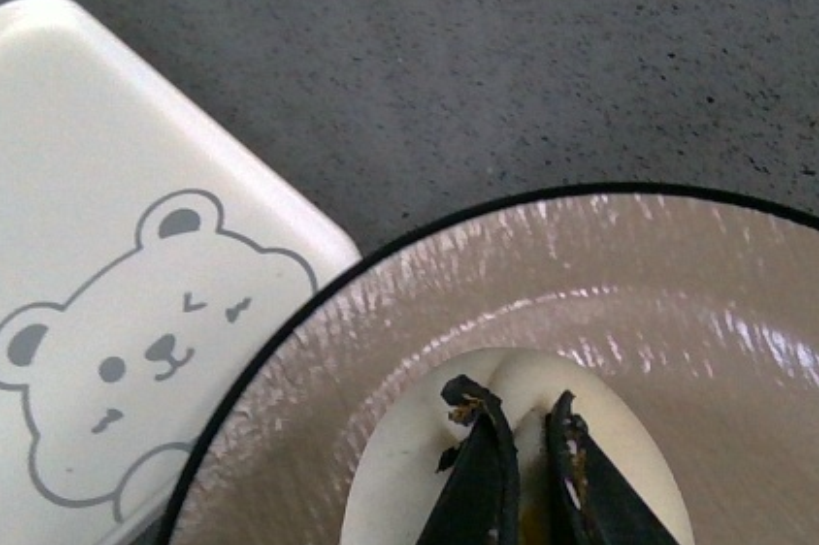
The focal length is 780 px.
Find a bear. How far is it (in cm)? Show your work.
Location: (123, 367)
Endpoints: (29, 475), (224, 219)
Span in pixels = √((224 - 29)² + (475 - 219)²) = 322 px
Physical span ≈ 11.2 cm
Distance = focal length × physical span / span in pixels = 780 × 11.2 / 322 = 27.1 cm
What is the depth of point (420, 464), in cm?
10.4
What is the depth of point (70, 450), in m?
0.255
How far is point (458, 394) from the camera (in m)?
0.103
